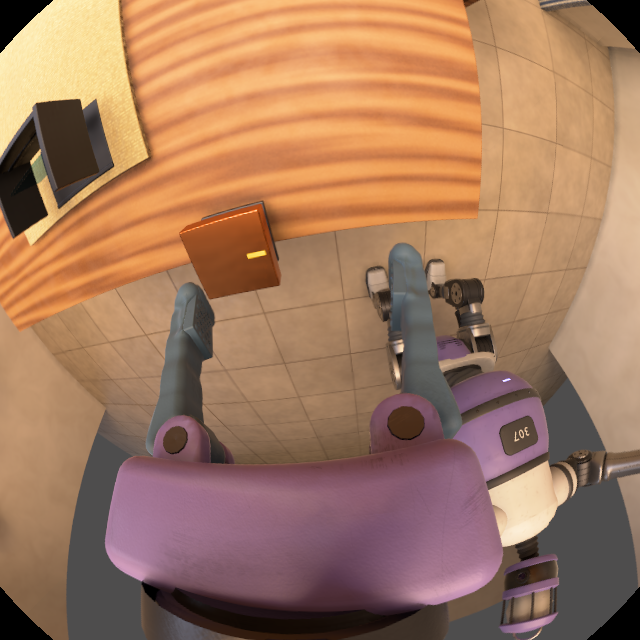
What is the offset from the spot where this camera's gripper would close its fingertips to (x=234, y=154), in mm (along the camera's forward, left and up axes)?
(118, 92, 184)

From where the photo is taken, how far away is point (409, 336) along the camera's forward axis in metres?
0.080

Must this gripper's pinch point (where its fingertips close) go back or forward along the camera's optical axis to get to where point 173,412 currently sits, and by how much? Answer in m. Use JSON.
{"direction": "back", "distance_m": 0.064}

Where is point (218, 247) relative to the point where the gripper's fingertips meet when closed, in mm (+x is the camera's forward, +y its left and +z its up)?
(129, 102, 62)

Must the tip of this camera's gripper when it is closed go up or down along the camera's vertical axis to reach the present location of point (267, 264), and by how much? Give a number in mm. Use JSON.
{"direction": "up", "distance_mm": 44}

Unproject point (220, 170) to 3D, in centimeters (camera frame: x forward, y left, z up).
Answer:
(26.3, 12.7, 19.0)

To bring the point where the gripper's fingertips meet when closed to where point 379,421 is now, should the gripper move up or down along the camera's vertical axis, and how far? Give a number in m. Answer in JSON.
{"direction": "down", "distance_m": 0.045}

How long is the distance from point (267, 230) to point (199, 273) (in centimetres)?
10.0

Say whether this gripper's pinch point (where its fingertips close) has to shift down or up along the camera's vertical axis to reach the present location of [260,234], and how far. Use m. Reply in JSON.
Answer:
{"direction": "up", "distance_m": 0.072}

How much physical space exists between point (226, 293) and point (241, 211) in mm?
108

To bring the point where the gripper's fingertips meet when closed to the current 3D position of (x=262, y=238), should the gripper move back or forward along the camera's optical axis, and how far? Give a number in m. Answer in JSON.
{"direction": "forward", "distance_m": 0.128}

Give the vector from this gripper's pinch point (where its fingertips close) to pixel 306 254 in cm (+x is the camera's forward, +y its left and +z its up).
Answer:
(103.6, 5.0, 29.2)

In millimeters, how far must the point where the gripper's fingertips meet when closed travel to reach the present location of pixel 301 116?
239

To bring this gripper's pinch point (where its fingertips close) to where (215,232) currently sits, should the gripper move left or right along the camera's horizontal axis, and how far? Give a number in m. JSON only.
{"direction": "left", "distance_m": 0.102}

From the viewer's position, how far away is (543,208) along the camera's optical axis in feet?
3.173

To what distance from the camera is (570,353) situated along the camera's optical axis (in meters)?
1.538

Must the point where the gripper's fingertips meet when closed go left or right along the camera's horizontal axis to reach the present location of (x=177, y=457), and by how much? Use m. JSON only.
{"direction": "left", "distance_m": 0.026}

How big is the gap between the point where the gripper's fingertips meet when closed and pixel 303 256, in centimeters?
108.1

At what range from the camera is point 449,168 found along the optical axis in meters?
0.270

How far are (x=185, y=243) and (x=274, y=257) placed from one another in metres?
0.110
